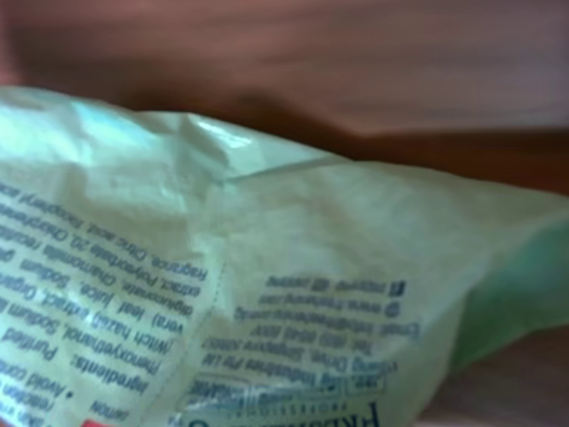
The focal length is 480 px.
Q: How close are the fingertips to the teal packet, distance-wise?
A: 3.8 cm.
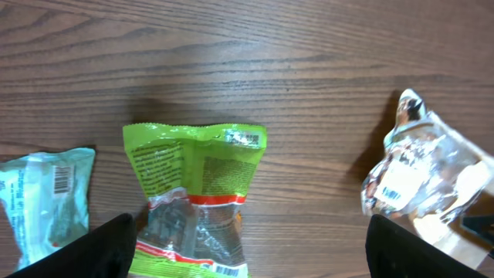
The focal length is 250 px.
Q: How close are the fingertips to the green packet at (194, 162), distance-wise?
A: 15.6 cm.
